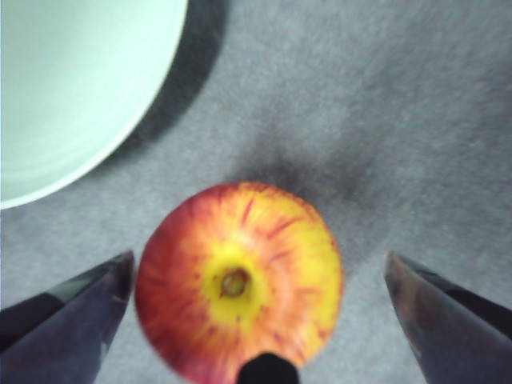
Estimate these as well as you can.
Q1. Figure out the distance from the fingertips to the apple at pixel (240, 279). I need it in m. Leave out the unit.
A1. 0.021

